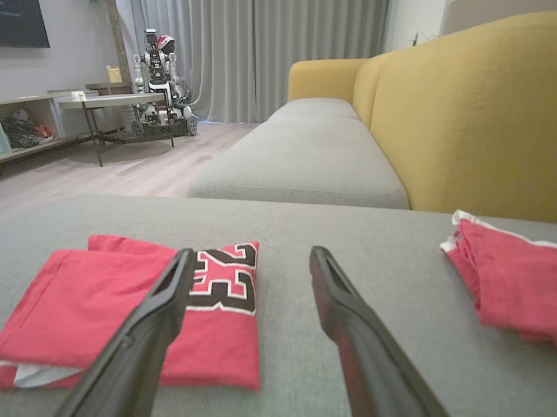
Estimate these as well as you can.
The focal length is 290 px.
[request] How far back from the lens is the spot at pixel <133, 112>? No need to be exact. Spell it out.
[reply] two hundred ninety-nine centimetres
[request] Of the spot at pixel <197, 148> and the spot at pixel <281, 269>, which is a longer way from the camera?
[reply] the spot at pixel <197, 148>
[request] Compare the depth of the spot at pixel <536, 173> and the spot at pixel <329, 142>; which is closer to the camera?
[reply] the spot at pixel <536, 173>
[request] Measure the spot at pixel <536, 173> to the spot at pixel <219, 61>, straight line. No need to be exact. Spell it out.
[reply] three hundred fifty-six centimetres
[request] If I'm looking through this camera, how far away is the spot at pixel <278, 97>? No need to be exact. Spell it out.
[reply] three hundred forty-nine centimetres
